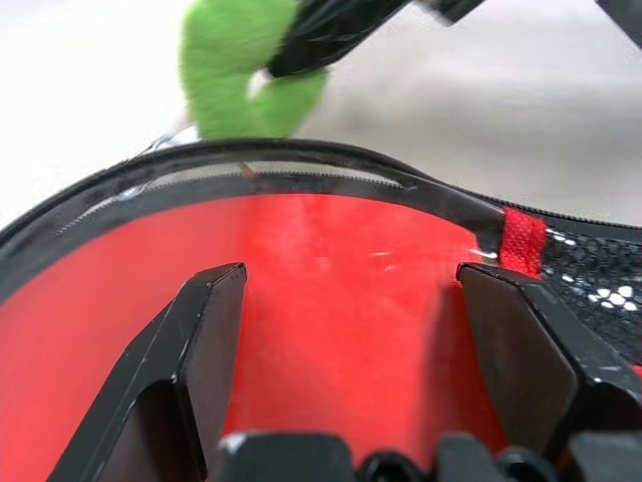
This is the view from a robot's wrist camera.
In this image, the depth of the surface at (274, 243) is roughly 4.8 in.
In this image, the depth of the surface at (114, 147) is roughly 7.6 in.
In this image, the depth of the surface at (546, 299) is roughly 2.9 in.
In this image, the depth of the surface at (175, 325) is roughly 2.7 in.
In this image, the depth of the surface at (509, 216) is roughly 4.6 in.
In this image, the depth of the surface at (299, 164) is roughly 5.4 in.
